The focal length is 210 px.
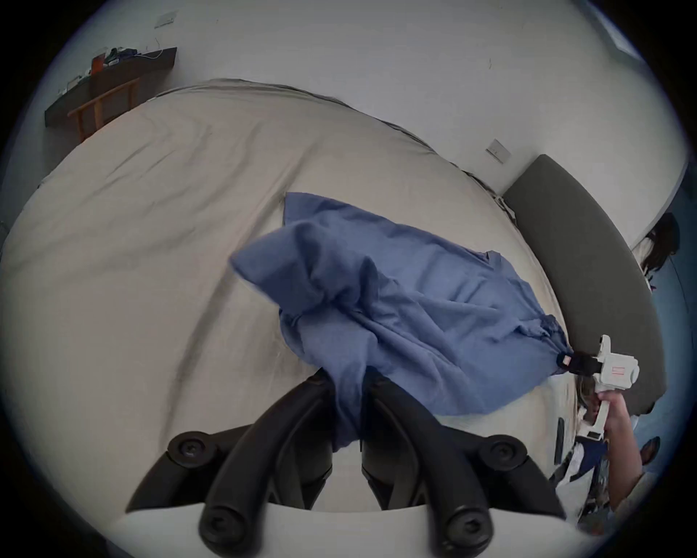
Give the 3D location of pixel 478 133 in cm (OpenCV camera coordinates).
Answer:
(73.3, -82.9, 82.0)

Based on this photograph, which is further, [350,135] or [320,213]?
[350,135]

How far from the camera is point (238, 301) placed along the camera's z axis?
18.5 cm

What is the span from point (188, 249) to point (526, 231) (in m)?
1.42

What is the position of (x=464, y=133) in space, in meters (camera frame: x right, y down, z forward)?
(0.644, -0.818, 0.842)

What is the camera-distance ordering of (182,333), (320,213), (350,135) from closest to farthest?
1. (182,333)
2. (320,213)
3. (350,135)

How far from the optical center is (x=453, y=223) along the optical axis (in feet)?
1.56

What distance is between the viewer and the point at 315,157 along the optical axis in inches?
14.83

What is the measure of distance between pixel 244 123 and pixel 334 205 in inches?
14.56

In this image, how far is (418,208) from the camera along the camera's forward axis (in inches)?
16.98

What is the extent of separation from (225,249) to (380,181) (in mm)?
357

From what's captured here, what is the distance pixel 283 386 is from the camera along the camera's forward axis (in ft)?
0.53

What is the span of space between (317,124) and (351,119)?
0.27m

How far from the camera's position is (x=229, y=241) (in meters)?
0.21

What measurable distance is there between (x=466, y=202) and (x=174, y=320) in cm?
83.4

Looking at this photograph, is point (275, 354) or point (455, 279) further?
point (455, 279)

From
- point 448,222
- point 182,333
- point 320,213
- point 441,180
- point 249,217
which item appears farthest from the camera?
point 441,180

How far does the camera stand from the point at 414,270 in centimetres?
27.1

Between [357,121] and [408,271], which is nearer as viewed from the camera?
[408,271]

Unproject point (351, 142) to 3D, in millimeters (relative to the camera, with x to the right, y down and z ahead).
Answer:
(8, -384, 498)

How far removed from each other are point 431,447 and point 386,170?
0.55 m

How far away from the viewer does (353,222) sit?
29.4 cm

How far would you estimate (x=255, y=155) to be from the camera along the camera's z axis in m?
0.31
